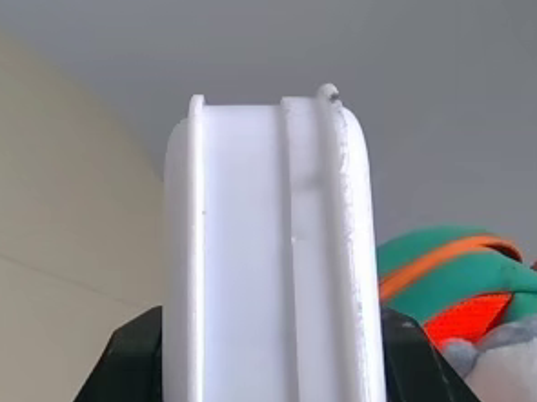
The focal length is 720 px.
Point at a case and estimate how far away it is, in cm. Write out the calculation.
Pixel: (273, 351)
Endpoints: (164, 361), (380, 346)
Apparent size = √((380 − 164)² + (361 − 346)²) = 217 px
True size ≈ 2.8 cm
Distance = focal length × true size / apparent size = 720 × 2.8 / 217 = 9.3 cm
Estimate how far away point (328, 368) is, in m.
0.09
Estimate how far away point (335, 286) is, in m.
0.09
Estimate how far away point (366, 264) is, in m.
0.10
